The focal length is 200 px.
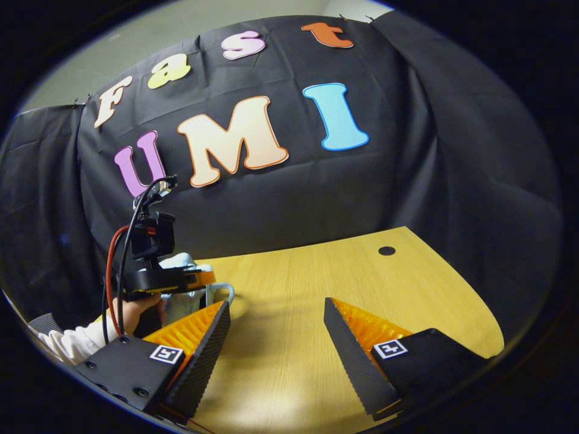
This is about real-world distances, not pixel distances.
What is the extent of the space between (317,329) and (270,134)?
0.657 m

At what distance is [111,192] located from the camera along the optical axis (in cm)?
65.2

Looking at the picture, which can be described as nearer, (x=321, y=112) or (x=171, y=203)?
(x=321, y=112)

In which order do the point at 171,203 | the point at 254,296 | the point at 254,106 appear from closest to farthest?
1. the point at 254,296
2. the point at 254,106
3. the point at 171,203

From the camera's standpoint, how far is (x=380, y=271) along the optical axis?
0.475 m

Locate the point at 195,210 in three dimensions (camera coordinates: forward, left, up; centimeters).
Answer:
(69.7, 37.0, 3.3)

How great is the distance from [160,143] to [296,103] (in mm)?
556

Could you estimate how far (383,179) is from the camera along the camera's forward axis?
63.6 cm

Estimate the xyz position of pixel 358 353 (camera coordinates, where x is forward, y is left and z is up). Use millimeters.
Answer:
(70, -37, -78)

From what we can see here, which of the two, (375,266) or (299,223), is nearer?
(375,266)

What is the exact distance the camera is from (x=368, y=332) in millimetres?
89

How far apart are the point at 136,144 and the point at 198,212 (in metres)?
0.469

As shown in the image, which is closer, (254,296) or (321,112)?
(254,296)

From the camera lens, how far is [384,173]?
63.0 cm

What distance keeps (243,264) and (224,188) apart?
326 millimetres

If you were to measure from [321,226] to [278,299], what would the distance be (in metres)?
0.348

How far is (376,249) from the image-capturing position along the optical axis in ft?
1.913

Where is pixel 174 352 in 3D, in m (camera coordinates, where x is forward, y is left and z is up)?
(0.056, 0.052, -0.073)

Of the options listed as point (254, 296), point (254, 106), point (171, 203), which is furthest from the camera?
point (171, 203)

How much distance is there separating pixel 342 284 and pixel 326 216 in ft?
0.982

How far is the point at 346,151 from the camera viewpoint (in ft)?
2.007

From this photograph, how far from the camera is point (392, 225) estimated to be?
69.4cm

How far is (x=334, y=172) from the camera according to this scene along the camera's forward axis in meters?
0.637
